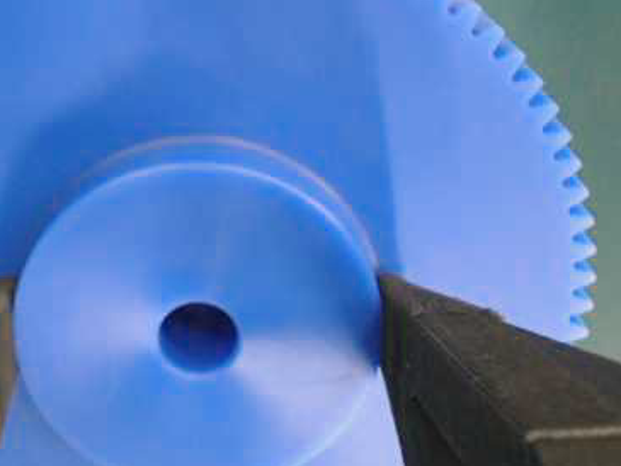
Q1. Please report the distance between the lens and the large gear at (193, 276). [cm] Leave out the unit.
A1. 15.5

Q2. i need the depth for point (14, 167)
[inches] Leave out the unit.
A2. 6.4

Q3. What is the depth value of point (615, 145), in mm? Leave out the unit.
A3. 254

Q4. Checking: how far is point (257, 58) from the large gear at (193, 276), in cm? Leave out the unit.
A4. 3.4

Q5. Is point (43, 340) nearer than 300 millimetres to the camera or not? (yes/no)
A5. Yes.

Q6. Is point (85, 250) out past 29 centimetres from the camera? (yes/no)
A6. No.

